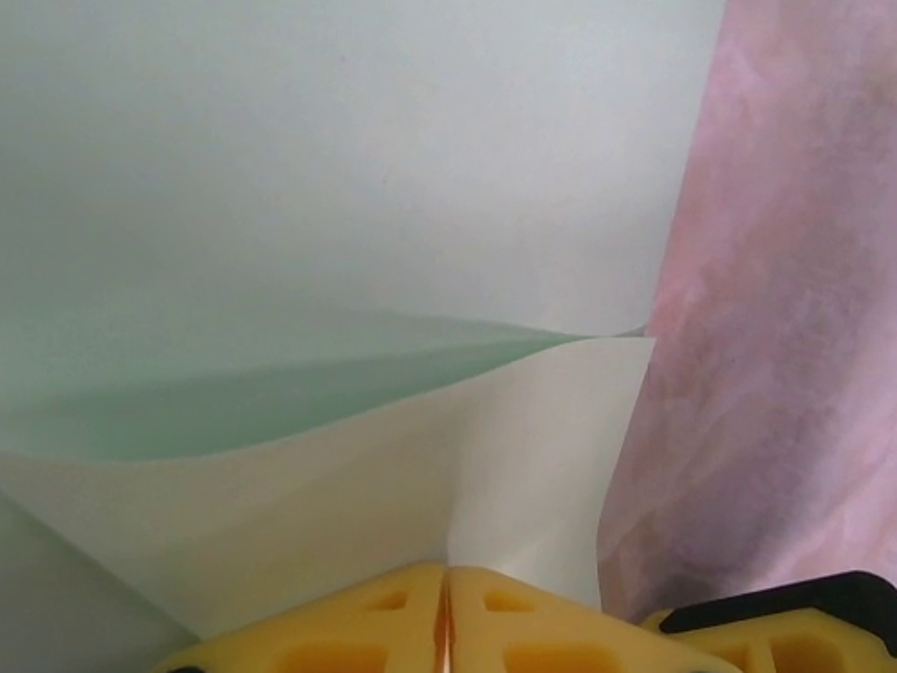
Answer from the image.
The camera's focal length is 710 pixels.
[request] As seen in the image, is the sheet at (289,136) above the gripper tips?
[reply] Yes.
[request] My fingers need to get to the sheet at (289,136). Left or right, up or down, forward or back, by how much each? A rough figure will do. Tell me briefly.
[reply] The fingertips need to go 1 cm to the left, 6 cm up and 1 cm back.
